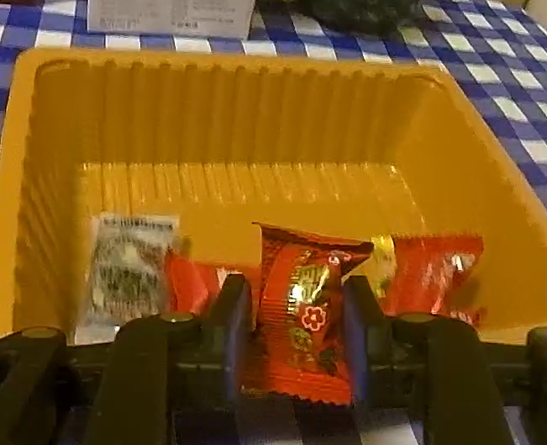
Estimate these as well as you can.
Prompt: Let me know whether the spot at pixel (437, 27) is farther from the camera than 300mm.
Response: Yep

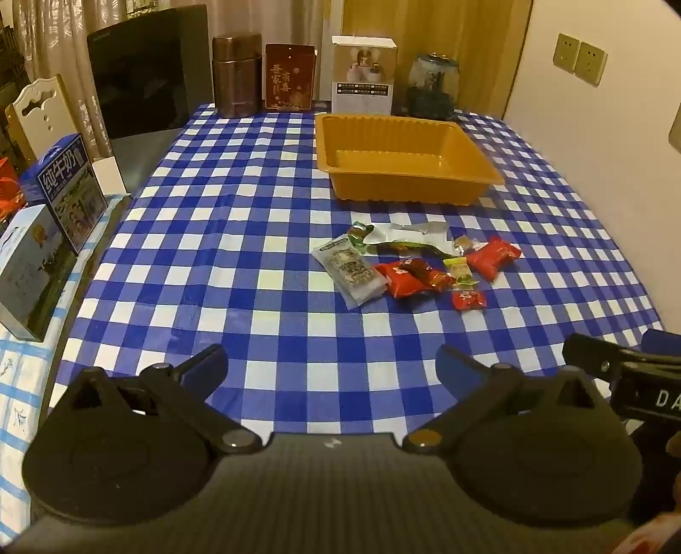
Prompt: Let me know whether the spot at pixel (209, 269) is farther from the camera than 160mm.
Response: Yep

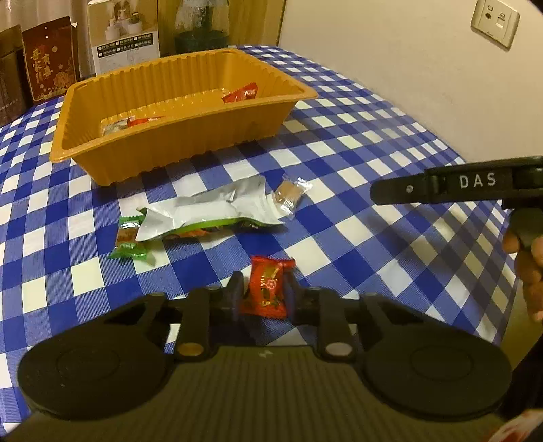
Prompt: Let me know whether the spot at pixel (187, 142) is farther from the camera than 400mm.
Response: Nope

